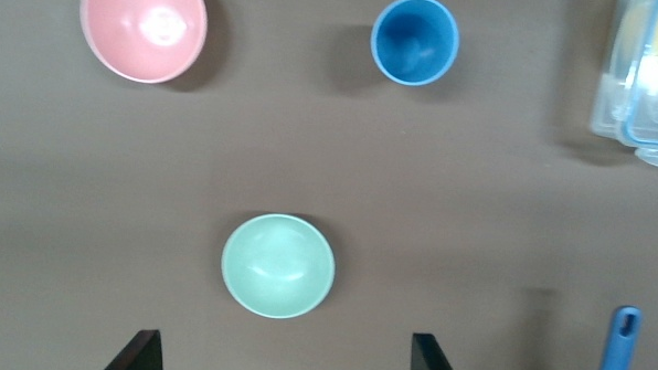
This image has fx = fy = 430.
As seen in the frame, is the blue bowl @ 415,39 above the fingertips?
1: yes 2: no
1: yes
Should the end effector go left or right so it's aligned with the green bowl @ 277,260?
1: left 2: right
1: left
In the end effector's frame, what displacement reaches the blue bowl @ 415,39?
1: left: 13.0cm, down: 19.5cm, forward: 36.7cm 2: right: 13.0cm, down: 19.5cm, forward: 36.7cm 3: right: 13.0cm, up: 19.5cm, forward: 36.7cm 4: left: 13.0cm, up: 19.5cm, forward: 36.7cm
3: right: 13.0cm, up: 19.5cm, forward: 36.7cm
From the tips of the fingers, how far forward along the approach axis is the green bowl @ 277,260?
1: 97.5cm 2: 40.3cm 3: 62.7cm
2: 40.3cm
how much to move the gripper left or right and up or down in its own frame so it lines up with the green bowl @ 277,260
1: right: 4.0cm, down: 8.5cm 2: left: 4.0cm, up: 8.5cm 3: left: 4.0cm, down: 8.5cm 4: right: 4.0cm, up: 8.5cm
3: left: 4.0cm, down: 8.5cm
